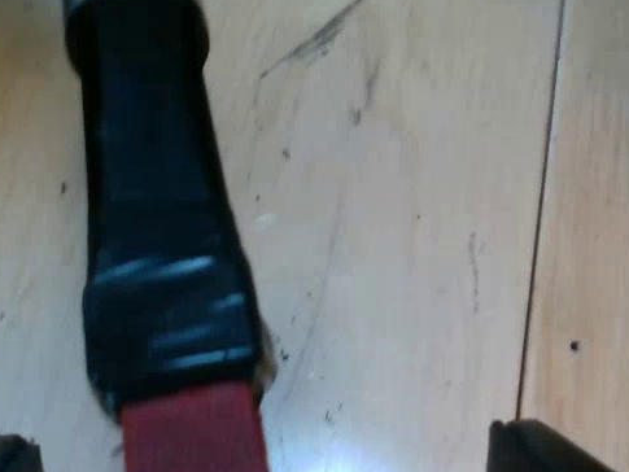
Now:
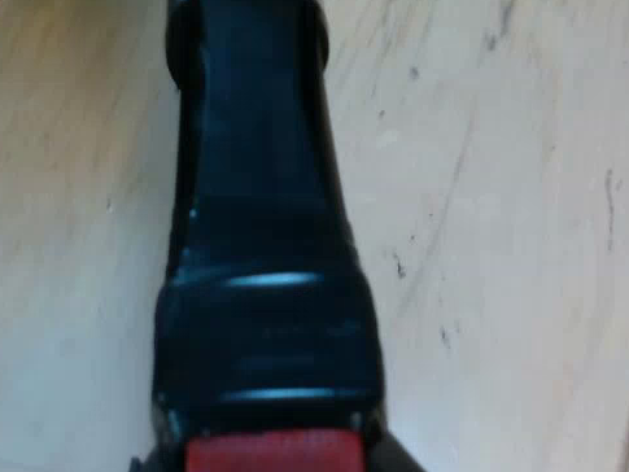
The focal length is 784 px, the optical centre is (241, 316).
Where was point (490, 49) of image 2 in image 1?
[356, 123]
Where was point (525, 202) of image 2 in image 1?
[396, 274]
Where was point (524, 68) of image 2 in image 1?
[389, 138]
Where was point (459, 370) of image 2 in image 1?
[343, 445]
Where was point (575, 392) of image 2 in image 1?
[450, 455]
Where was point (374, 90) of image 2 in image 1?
[248, 175]
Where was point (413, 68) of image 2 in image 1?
[284, 149]
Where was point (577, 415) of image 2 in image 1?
out of view
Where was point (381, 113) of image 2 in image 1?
[257, 198]
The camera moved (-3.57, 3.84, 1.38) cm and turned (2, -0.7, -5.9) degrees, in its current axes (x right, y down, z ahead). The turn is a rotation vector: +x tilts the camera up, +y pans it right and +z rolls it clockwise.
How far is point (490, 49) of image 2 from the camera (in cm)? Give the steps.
Match in image 1: (356, 123)
Lens distortion: small
Corrected for the turn = (356, 123) rotated by (-2, 0.7, 5.9) degrees = (383, 165)
Disparity in y = 165 - 49 = 116 px
Pixels from centre = 165 - 316 = -151 px
Depth = (focal length * move down - pixels from centre * move ahead) / disparity = (784 * 3.84 - (-151) * 1.38) / 116 = (3010.56 - (-208.38)) / 116 = 3218.94 / 116 = 27.7 cm
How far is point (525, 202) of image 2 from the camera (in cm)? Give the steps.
Match in image 1: (396, 274)
Lens distortion: small
Corrected for the turn = (396, 274) rotated by (-2, 0.7, 5.9) degrees = (408, 318)
Disparity in x = 408 - 525 = -117 px
Pixels from centre = 408 - 241 = 167 px
Depth = (focal length * move right - pixels from centre * move ahead) / disparity = (784 * (-3.57) - 167 * 1.38) / (-117) = (-2798.88 - 230.46) / (-117) = -3029.34 / (-117) = 25.9 cm
